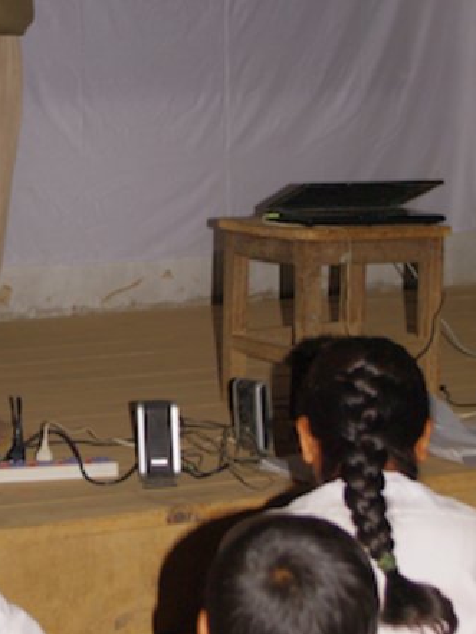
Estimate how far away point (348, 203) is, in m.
4.848
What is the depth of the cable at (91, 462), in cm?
422.7
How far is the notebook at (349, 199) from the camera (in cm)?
489.8
